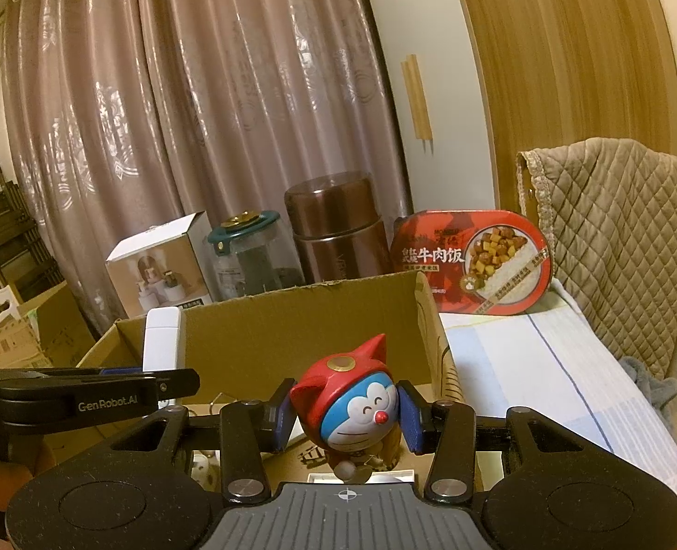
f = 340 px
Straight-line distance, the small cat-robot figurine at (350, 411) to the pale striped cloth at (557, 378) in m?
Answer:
0.284 metres
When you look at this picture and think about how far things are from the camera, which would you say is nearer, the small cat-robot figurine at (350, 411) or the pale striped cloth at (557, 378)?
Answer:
The small cat-robot figurine
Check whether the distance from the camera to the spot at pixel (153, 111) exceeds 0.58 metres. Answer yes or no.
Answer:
Yes
